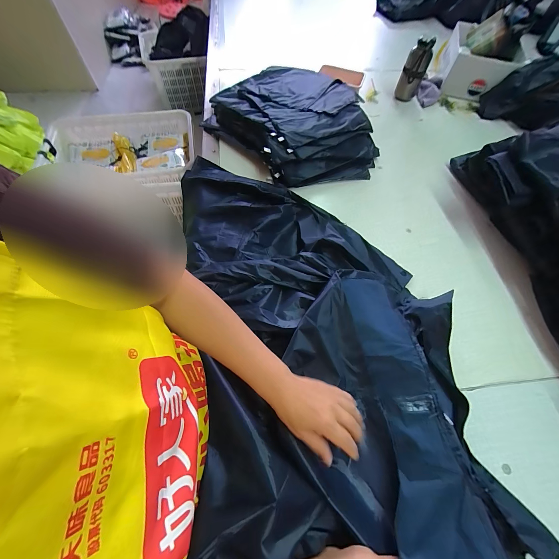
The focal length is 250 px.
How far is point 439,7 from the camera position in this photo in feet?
4.557

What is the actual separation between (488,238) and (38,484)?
0.820m

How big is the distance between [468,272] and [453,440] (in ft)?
1.162

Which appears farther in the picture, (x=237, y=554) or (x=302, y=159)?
(x=302, y=159)

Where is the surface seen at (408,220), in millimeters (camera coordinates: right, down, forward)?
(335, -154, 640)

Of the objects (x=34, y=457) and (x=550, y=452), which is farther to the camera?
(x=550, y=452)

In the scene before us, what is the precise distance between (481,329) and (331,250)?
0.340 m

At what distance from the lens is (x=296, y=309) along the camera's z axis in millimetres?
461

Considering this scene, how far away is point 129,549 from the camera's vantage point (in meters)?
0.166

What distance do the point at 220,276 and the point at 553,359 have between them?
0.682 metres

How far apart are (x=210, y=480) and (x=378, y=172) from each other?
804 mm

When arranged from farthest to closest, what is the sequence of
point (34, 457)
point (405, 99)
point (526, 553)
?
point (405, 99) > point (526, 553) > point (34, 457)

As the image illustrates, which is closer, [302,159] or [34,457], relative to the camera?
[34,457]

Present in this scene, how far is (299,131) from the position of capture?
619mm

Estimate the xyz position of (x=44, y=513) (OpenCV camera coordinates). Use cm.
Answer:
(-12.5, 12.5, 13.1)

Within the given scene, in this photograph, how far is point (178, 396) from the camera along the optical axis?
0.798ft

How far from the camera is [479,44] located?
0.965 m

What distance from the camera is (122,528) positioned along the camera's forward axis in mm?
166

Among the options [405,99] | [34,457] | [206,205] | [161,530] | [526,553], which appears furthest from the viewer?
[405,99]

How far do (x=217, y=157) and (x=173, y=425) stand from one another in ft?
2.404

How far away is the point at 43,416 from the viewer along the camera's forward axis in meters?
0.136

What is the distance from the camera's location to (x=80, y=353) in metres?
0.171

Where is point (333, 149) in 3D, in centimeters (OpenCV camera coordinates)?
(14.2, -34.1, 64.7)
